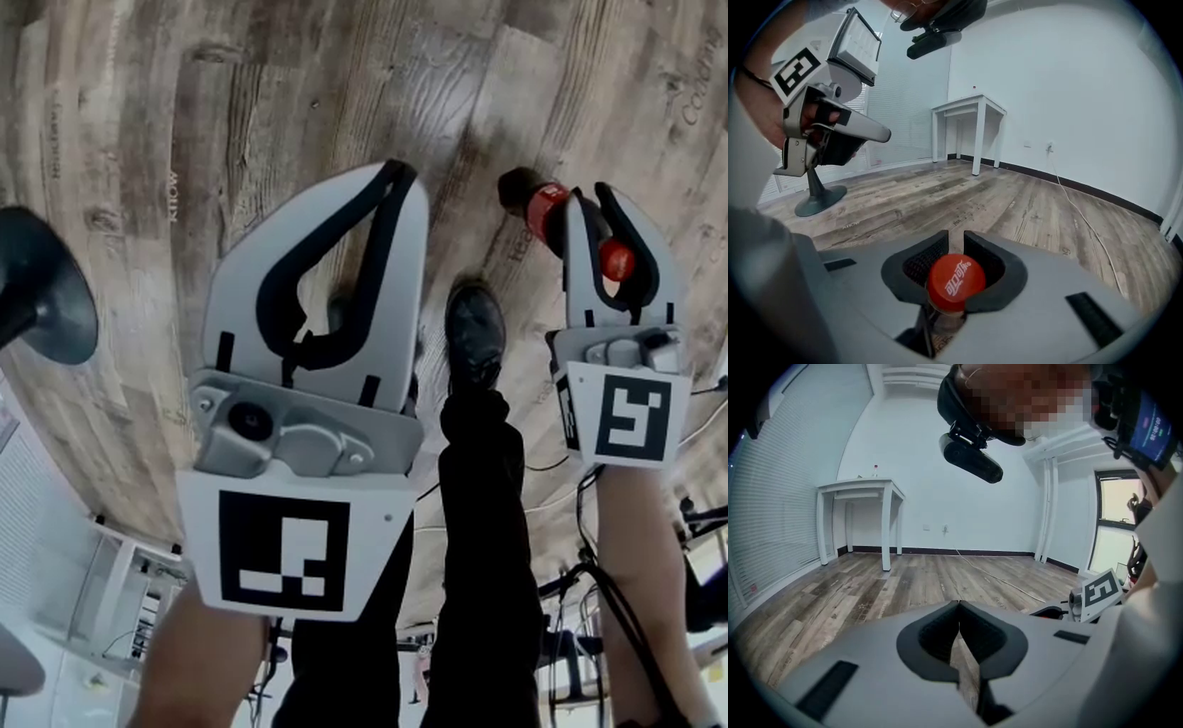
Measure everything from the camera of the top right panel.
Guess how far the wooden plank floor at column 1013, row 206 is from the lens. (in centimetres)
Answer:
It's about 57.1 cm away.
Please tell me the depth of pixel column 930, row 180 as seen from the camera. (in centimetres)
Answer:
86.6 cm or so.
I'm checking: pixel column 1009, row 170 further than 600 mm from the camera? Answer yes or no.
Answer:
yes
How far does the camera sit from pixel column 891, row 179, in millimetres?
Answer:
Roughly 848 mm from the viewpoint.
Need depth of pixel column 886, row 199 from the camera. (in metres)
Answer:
The camera is 0.557 m from pixel column 886, row 199.
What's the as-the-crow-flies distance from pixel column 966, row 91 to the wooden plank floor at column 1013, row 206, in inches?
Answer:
Estimated: 68.3 in.
